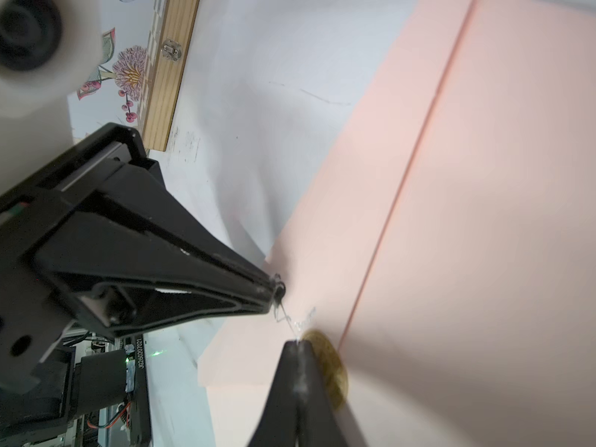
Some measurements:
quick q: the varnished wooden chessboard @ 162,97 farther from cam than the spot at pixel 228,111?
yes

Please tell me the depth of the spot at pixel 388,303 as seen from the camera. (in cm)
Depth: 7.0 centimeters.

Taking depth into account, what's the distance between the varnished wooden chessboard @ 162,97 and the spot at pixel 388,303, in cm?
Roughly 34.8 centimeters.

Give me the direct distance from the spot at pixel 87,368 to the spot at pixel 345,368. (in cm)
Roughly 37.9 centimeters in a straight line.

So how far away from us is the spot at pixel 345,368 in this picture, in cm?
8.1 centimeters or so.

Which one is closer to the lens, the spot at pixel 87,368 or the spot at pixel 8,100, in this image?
Closer: the spot at pixel 8,100

